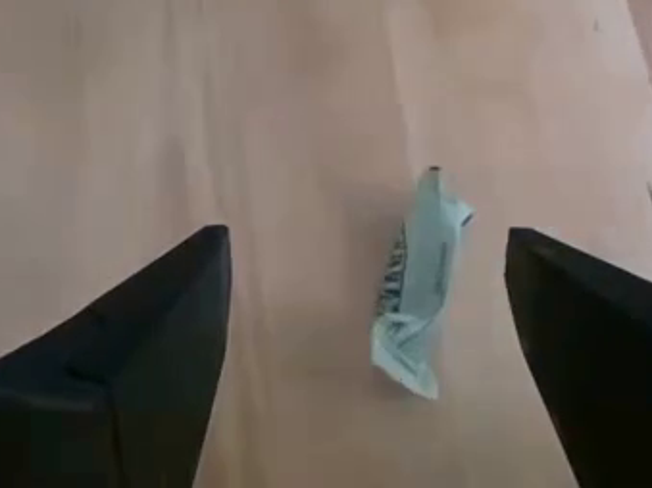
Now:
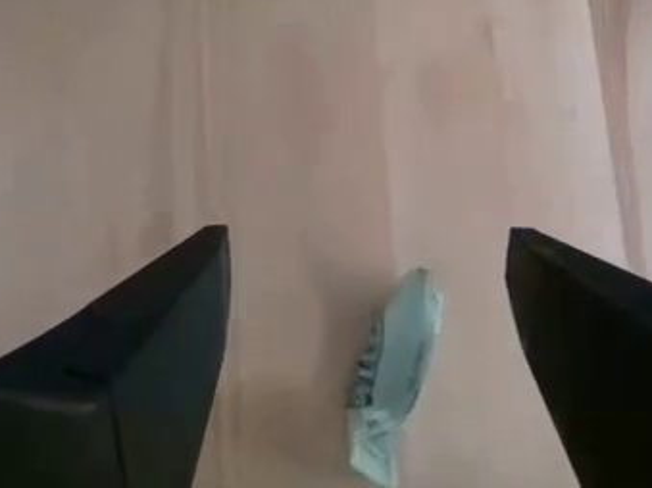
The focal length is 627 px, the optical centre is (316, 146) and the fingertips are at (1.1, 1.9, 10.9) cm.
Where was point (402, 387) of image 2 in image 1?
[429, 289]
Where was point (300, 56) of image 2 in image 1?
out of view
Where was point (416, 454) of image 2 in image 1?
[457, 365]
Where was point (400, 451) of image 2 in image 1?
[439, 363]
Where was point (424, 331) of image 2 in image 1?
[445, 233]
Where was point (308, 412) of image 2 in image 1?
[337, 325]
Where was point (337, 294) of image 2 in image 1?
[356, 210]
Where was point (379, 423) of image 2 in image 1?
[407, 326]
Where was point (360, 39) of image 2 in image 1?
out of view
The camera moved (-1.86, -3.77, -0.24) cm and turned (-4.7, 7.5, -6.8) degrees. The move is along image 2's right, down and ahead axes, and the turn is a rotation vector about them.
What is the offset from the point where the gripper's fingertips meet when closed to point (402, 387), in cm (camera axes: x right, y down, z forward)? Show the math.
In image 1: (429, 289)
Lens distortion: small
Corrected for the turn = (429, 289) rotated by (4.7, -7.5, 6.8) degrees = (331, 241)
Shift in y = 241 − 387 = -146 px
Pixels from centre = 241 − 146 = 95 px
Depth = (focal length × move down − pixels from centre × move ahead) / shift = (627 × (-3.77) − 95 × (-0.24)) / (-146) = (-2363.79 − (-22.8)) / (-146) = -2340.99 / (-146) = 16.0 cm
Right of the camera = (x − centre x) × depth / focal length = (402 − 316) × 16.0 / 627 = 2.2 cm
Down from the camera = (y − centre y) × depth / focal length = (387 − 146) × 16.0 / 627 = 6.1 cm
From the fingertips = (right, down, depth) − fingertips = (2.2, 6.1, 16.0) − (1.1, 1.9, 10.9) = (1.1, 4.2, 5.1) cm
Would closing now pinch that exact spot? no
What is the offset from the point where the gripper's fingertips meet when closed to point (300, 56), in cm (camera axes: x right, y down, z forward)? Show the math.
In image 1: out of view, so can't triangulate
Estimated depth ≈ 18.8 cm
Right of the camera = (x − centre x) × depth / focal length = (300 − 316) × 18.8 / 627 = -0.5 cm
Down from the camera = (y − centre y) × depth / focal length = (56 − 146) × 18.8 / 627 = -2.7 cm
From the fingertips = (right, down, depth) − fingertips = (-0.5, -2.7, 18.8) − (1.1, 1.9, 10.9) = (-1.6, -4.6, 7.9) cm
Would closing now pinch that exact spot? no
